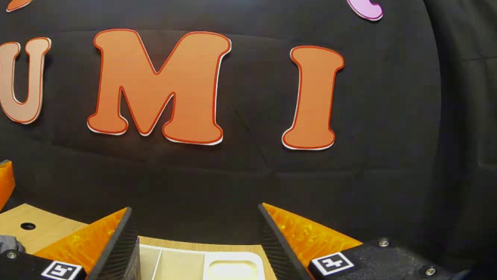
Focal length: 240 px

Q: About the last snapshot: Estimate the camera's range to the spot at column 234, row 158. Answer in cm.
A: 61.5 cm
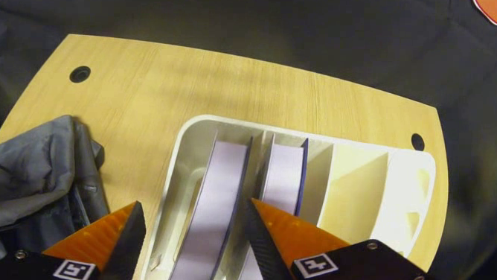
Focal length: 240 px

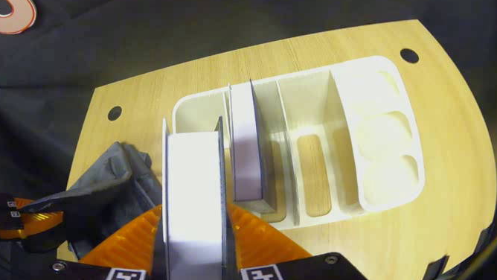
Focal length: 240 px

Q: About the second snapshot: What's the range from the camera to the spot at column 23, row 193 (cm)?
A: 25.6 cm
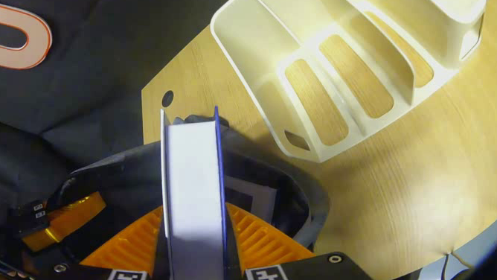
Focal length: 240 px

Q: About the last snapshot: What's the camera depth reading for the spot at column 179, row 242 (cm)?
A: 12.0 cm
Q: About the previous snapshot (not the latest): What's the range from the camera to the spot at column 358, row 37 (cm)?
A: 54.5 cm
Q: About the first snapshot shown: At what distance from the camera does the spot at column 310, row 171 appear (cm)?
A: 65.4 cm
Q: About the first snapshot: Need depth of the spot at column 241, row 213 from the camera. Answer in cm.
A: 66.8 cm
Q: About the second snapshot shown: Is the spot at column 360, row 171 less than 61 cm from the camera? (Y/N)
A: Y
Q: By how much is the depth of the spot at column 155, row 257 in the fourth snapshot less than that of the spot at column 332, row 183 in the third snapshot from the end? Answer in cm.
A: 28.5 cm
